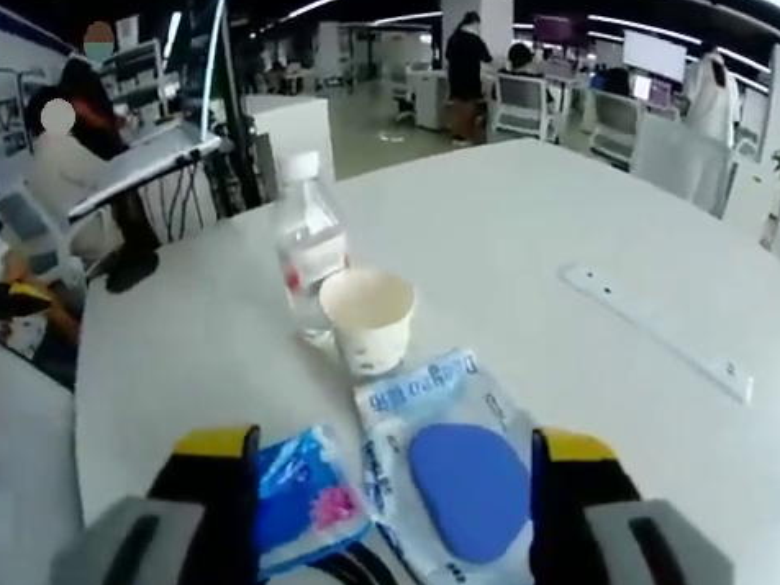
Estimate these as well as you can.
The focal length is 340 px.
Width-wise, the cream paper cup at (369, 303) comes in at 5.4 centimeters.
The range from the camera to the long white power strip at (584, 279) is 38.3 centimeters.
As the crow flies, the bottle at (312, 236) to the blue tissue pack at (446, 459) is 18.7 centimeters.
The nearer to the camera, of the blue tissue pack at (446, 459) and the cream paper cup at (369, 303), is the blue tissue pack.
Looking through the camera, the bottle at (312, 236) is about 24.8 centimeters away.
